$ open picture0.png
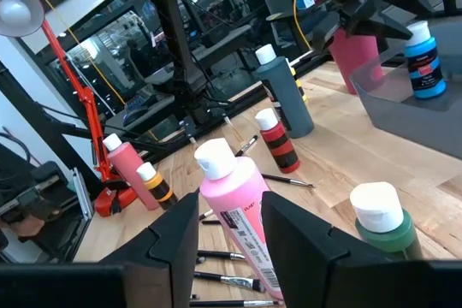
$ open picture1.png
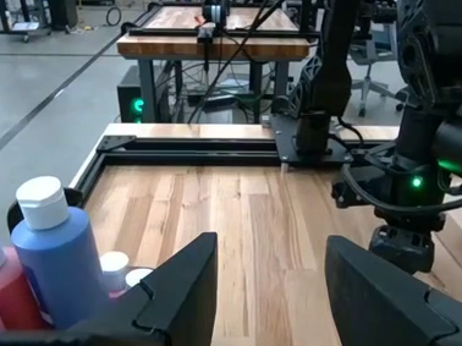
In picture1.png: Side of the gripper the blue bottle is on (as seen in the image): left
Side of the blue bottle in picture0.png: right.
